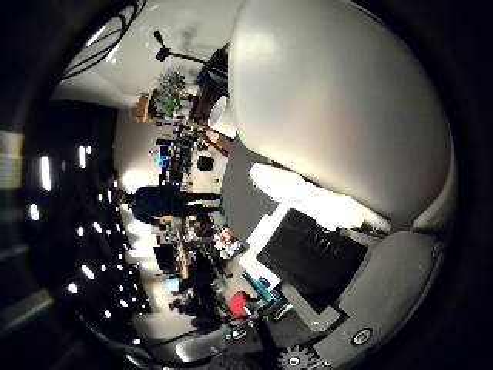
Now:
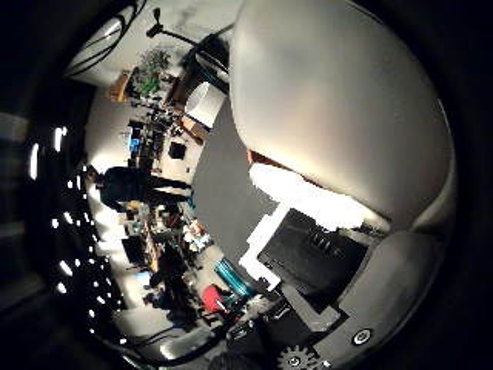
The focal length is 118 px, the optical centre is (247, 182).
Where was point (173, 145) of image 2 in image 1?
[201, 159]
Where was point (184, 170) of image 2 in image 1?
[212, 181]
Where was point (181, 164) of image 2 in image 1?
[209, 175]
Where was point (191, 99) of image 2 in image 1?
[213, 114]
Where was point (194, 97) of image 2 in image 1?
[215, 112]
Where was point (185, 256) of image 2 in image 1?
[215, 264]
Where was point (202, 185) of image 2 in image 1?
[230, 193]
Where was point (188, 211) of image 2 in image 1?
[219, 221]
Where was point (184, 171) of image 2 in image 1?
[213, 183]
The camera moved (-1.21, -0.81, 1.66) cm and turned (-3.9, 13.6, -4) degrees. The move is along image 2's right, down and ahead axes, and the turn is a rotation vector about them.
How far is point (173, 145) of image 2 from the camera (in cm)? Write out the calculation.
In image 1: (201, 159)
Lens distortion: too large to triangulate
Depth by eye ≈ 218.7 cm
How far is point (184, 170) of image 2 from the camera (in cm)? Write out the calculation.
In image 1: (212, 181)
Lens distortion: too large to triangulate
Depth by eye ≈ 240.1 cm
